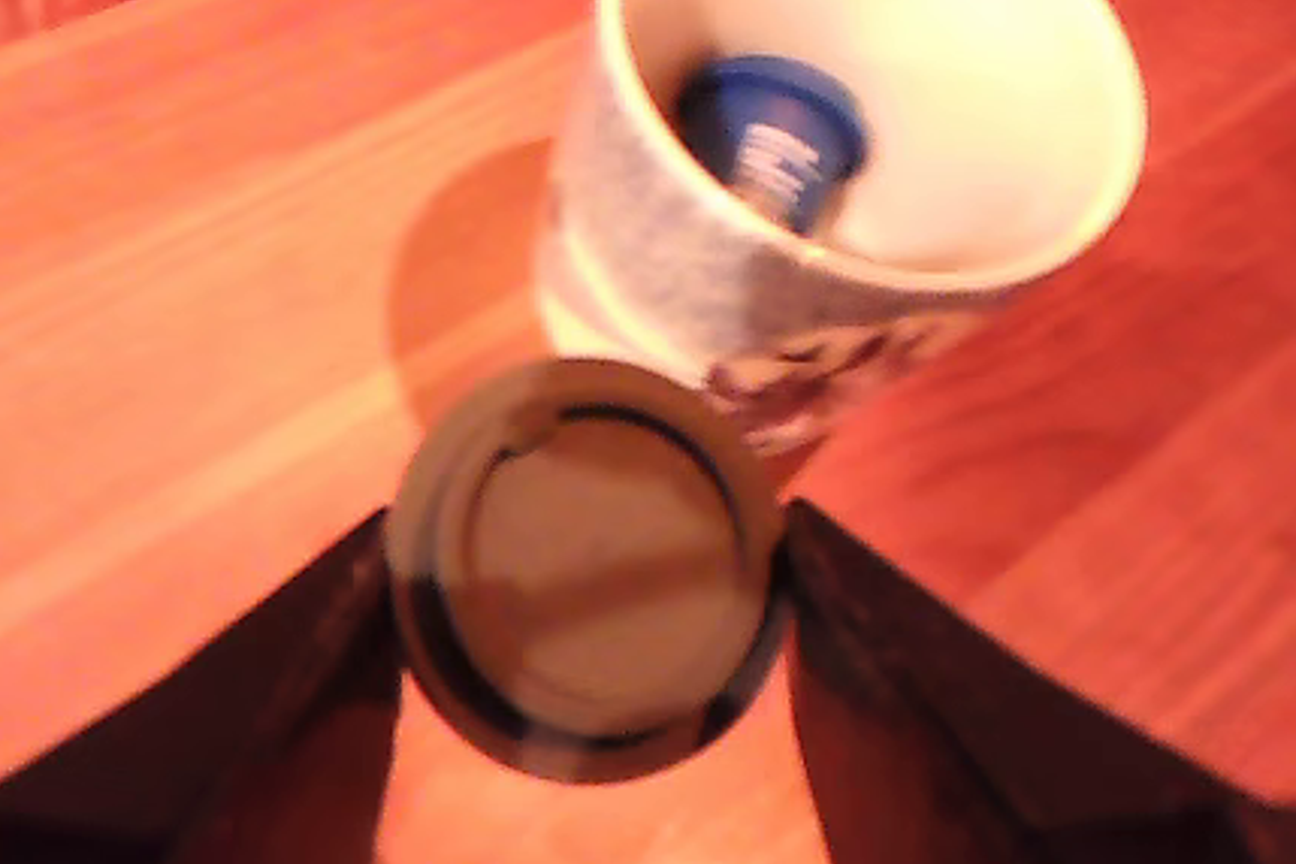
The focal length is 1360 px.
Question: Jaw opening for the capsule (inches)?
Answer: 1.3 inches

